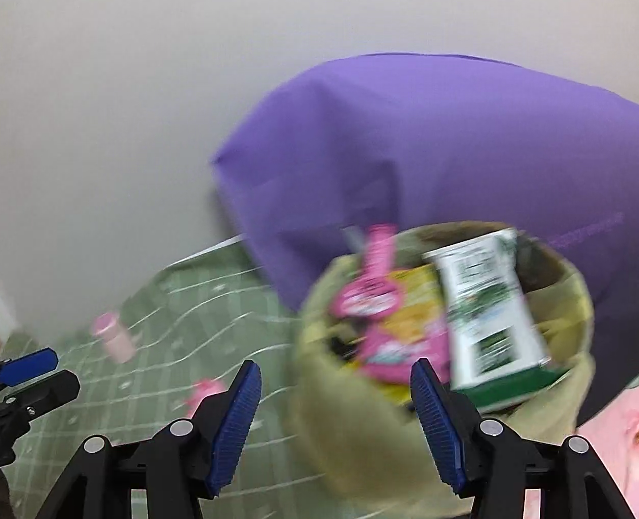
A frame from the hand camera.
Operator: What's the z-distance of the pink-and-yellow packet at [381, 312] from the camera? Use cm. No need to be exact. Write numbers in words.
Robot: twenty-two centimetres
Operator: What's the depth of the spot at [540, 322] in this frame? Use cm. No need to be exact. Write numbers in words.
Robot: seventeen centimetres
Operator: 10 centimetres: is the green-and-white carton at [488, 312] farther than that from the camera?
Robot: yes
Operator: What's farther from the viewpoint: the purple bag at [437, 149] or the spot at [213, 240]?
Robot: the spot at [213, 240]
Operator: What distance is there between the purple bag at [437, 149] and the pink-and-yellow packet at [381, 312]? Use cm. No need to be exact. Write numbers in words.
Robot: nineteen centimetres
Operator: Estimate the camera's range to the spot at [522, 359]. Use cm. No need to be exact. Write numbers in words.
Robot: fifteen centimetres
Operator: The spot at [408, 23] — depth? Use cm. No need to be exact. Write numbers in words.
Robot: thirty-four centimetres
